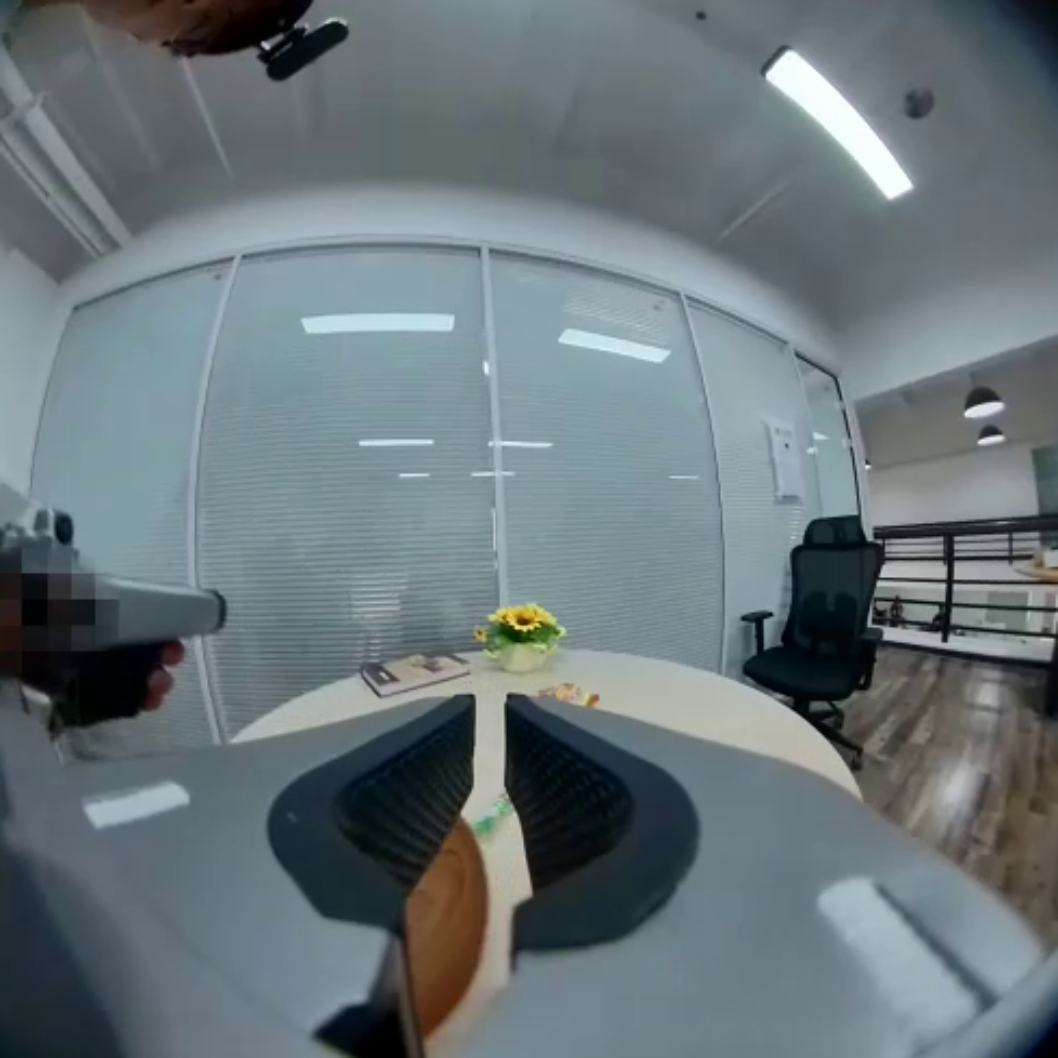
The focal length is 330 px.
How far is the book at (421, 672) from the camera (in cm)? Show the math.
Actual size: about 25.1 cm
Edges: (365, 682), (468, 664)
Apparent size = sqrt((468 - 365)^2 + (682 - 664)^2) = 105 px
Depth = focal length * actual size / apparent size = 330 * 25.1 / 105 = 78.9 cm
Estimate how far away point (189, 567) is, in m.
0.896
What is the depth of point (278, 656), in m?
0.967
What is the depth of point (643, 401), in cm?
127.2
